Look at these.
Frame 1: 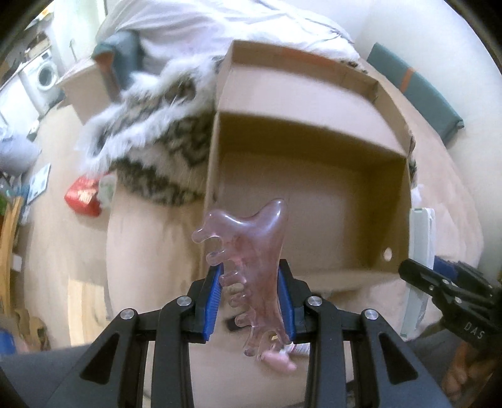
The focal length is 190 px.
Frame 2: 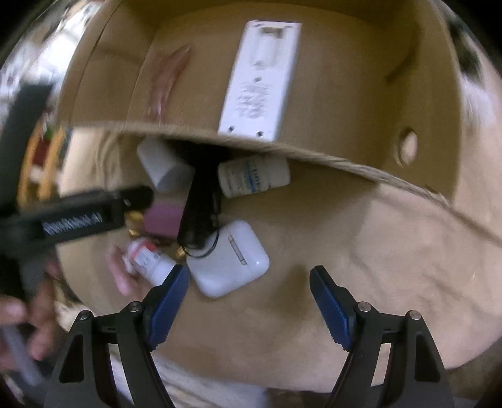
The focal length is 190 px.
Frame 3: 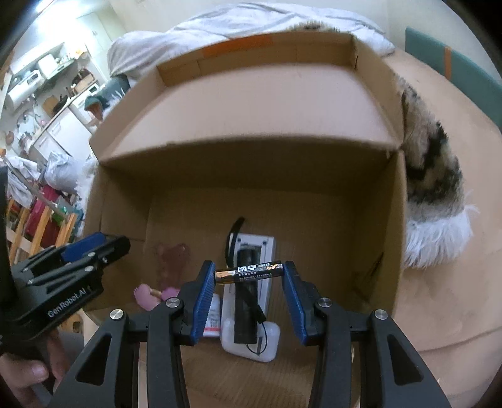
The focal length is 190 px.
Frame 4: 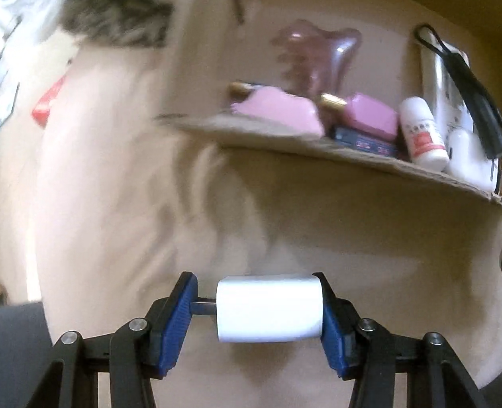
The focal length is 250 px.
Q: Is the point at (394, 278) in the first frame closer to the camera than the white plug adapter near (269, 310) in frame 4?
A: no
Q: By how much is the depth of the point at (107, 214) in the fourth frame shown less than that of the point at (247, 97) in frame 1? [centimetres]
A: 6.4
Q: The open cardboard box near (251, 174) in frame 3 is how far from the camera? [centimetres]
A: 17.1
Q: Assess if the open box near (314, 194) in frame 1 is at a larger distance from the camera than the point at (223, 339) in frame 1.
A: yes
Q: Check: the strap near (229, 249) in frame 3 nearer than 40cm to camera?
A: yes
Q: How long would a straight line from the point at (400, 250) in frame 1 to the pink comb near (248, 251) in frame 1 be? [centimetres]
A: 25.8
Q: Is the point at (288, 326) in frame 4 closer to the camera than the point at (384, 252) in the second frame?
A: yes
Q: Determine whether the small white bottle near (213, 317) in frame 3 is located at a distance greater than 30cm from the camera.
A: no
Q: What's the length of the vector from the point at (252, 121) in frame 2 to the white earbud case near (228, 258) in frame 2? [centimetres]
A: 8.9
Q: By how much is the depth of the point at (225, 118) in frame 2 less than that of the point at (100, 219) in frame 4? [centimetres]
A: 2.3
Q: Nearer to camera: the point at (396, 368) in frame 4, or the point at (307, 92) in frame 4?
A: point at (396, 368) in frame 4
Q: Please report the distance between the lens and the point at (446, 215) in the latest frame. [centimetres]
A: 13.9
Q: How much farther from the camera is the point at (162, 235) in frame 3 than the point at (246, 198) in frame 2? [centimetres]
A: 9.8
